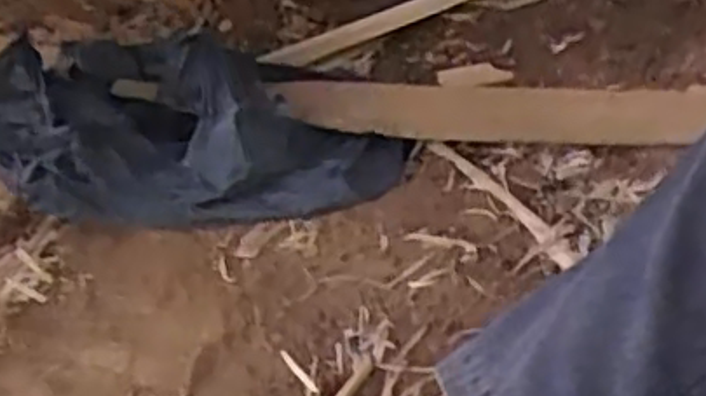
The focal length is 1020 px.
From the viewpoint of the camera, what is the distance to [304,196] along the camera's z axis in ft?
2.55

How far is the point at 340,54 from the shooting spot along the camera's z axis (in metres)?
0.90

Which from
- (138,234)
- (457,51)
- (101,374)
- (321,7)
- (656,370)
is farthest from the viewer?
(321,7)

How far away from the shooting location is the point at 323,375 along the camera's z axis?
2.110 ft

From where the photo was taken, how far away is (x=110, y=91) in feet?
2.73

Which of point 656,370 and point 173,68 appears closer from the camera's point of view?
point 656,370

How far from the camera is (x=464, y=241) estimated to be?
2.347ft

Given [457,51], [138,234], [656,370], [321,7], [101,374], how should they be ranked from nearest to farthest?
[656,370], [101,374], [138,234], [457,51], [321,7]

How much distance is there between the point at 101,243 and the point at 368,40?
293 millimetres

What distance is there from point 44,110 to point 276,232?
0.667ft

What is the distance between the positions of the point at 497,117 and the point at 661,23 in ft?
0.75

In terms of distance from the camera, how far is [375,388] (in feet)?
2.08

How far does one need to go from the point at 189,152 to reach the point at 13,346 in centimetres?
17.8

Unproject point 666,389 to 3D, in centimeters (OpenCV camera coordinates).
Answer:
(12.4, 7.6, 39.9)

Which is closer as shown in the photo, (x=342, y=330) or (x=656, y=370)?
(x=656, y=370)

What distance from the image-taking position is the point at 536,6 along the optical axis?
0.96m

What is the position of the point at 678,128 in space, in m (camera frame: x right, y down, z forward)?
(0.249, -0.053, 0.766)

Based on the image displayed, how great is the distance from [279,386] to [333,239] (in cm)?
13.7

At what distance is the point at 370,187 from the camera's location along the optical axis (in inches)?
30.86

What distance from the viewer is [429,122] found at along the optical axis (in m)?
0.78

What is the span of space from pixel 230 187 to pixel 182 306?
92 mm

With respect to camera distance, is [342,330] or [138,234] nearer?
[342,330]

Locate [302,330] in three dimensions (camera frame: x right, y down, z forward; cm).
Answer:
(-3.3, 8.8, 67.9)
